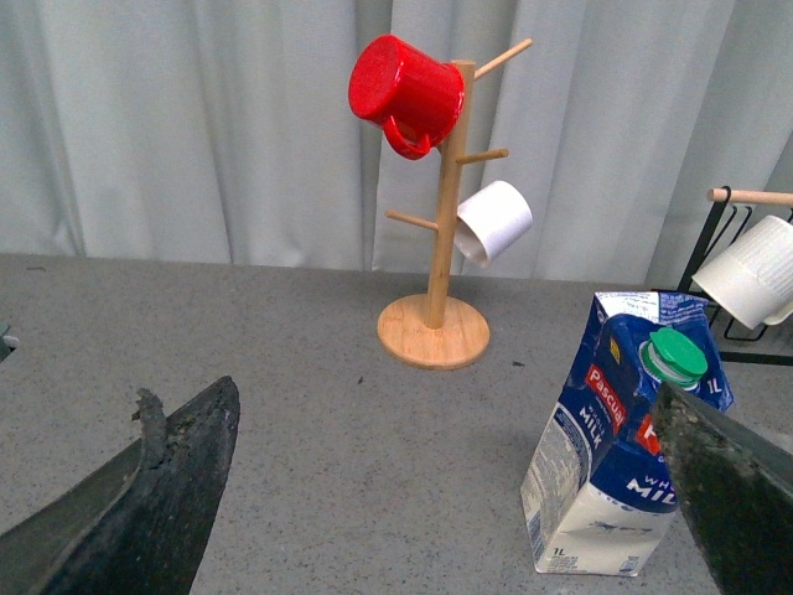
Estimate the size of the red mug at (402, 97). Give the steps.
True size ≈ 9.2 cm
Endpoints: (351, 72), (453, 123)
Apparent size = √((453 - 351)² + (123 - 72)²) = 114 px
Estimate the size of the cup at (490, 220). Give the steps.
True size ≈ 8.6 cm
Endpoints: (458, 249), (519, 194)
Apparent size = √((519 - 458)² + (249 - 194)²) = 82 px
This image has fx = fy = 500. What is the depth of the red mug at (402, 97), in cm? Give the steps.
Distance = focal length × true size / apparent size = 500 × 9.2 / 114 = 40.4 cm
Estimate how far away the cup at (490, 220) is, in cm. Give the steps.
Distance = focal length × true size / apparent size = 500 × 8.6 / 82 = 52.4 cm
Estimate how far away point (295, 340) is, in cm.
55.4
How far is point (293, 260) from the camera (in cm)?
68.5
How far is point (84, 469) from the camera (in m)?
0.40
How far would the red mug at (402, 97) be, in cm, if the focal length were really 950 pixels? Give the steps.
Distance = focal length × true size / apparent size = 950 × 9.2 / 114 = 76.7 cm
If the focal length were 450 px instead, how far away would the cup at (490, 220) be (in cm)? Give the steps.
Distance = focal length × true size / apparent size = 450 × 8.6 / 82 = 47.2 cm
